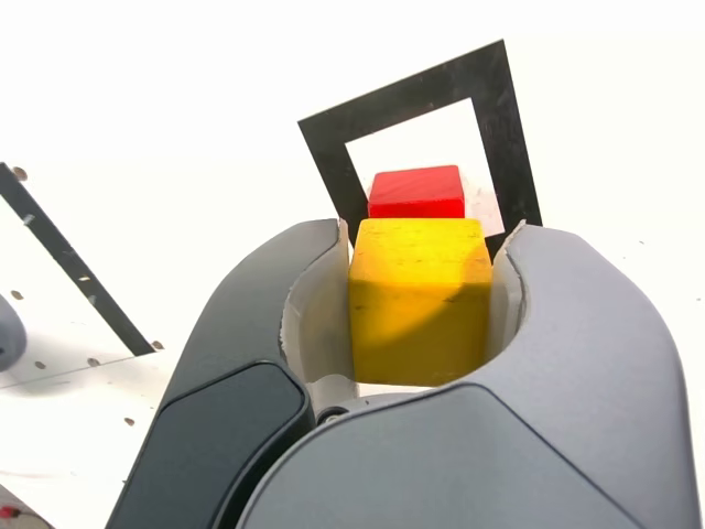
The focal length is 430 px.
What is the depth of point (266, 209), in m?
0.234
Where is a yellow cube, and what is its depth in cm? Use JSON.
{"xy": [418, 299], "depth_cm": 11.2}
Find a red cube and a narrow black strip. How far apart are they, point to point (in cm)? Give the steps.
Red cube: pixel (415, 192), depth: about 18.5 cm
Narrow black strip: pixel (67, 258), depth: about 27.3 cm
Gap across the image: about 21.1 cm
Depth gap = 27.3 - 18.5 = 8.8 cm
Distance = sqrt(gap across the image^2 + depth gap^2) = sqrt(21.1^2 + 8.8^2) = 22.9 cm
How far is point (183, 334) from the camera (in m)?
0.293
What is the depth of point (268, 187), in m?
0.226
